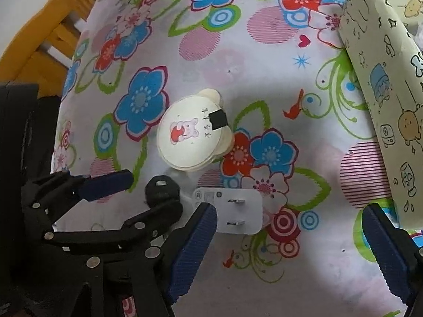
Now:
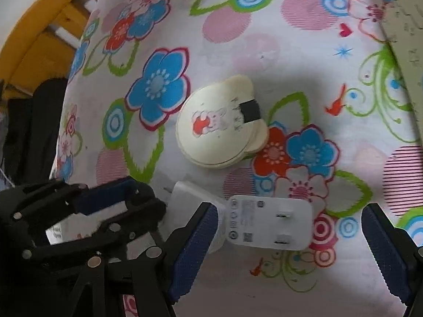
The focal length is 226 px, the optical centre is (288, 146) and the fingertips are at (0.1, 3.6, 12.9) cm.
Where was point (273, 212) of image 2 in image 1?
[229, 201]
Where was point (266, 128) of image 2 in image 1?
[232, 134]
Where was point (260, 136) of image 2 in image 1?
[226, 141]
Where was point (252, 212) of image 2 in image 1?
[212, 202]
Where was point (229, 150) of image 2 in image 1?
[201, 154]
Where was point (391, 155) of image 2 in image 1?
[347, 152]
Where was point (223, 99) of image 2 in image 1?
[195, 110]
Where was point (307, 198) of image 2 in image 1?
[270, 194]
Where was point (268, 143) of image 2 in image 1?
[234, 147]
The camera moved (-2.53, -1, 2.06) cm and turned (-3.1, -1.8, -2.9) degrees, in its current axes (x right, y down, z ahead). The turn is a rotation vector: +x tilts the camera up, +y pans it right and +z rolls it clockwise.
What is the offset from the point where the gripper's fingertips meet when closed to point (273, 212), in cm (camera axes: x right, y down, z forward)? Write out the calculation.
In image 1: (229, 201)
Lens distortion: small
Without the rotation = (229, 201) rotated by (3.1, 1.8, 2.9) degrees = (235, 185)
Shift in x = 235 − 273 = -38 px
Pixels from centre = 235 − 288 = -53 px
Depth = (focal length × move right − pixels from centre × move ahead) / shift = (226 × (-2.53) − (-53) × 2.06) / (-38) = (-571.78 − (-109.18)) / (-38) = -462.6 / (-38) = 12.2 cm
Right of the camera ≈ -0.9 cm
Down from the camera ≈ 3.7 cm
From the fingertips = (right, down, depth) − fingertips = (-0.9, 3.7, 12.2) − (0.1, 3.6, 12.9) = (-1.0, 0.1, -0.7) cm
Between the fingers? yes
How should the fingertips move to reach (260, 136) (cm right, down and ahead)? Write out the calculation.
In image 1: (226, 141)
Lens distortion: small
Without the rotation = (226, 141) rotated by (3.1, 1.8, 2.9) degrees = (234, 126)
Shift in x = 234 − 260 = -26 px
Pixels from centre = 234 − 288 = -54 px
Depth = (focal length × move right − pixels from centre × move ahead) / shift = (226 × (-2.53) − (-54) × 2.06) / (-26) = (-571.78 − (-111.24)) / (-26) = -460.54 / (-26) = 17.7 cm
Right of the camera = (x − centre x) × depth / focal length = (260 − 288) × 17.7 / 226 = -2.2 cm
Down from the camera = (y − centre y) × depth / focal length = (136 − 146) × 17.7 / 226 = -0.8 cm
From the fingertips = (right, down, depth) − fingertips = (-2.2, -0.8, 17.7) − (0.1, 3.6, 12.9) = (-2.3, -4.4, 4.8) cm
Between the fingers? no
